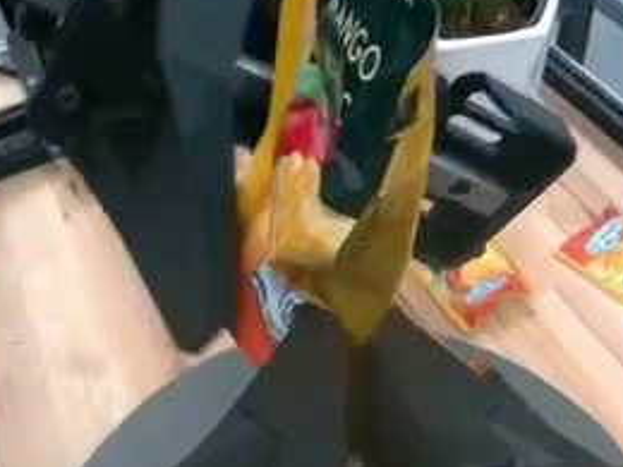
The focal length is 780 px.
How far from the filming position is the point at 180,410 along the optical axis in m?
0.516

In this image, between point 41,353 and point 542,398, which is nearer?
point 542,398

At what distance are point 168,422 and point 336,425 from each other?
18.26 inches

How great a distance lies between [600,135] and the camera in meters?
0.651

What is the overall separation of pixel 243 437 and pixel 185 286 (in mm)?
66

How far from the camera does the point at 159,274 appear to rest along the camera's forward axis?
0.138m

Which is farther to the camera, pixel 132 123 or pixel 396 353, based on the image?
pixel 132 123

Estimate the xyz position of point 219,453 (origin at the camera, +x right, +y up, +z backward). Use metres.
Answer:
(-0.008, -0.018, -0.065)

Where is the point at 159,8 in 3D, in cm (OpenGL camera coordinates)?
(-3.0, 4.4, -14.9)

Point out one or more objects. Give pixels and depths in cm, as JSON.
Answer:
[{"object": "yellow mango sachet", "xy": [348, 132], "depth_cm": 10.8}]

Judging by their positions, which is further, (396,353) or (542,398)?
(542,398)

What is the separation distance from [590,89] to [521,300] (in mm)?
225

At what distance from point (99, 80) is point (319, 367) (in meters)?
0.105

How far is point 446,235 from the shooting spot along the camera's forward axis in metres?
0.232

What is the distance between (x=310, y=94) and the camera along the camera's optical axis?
0.379ft

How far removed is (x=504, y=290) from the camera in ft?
1.785

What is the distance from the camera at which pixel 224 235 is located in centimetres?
13.0

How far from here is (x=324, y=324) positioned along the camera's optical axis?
3.88 inches
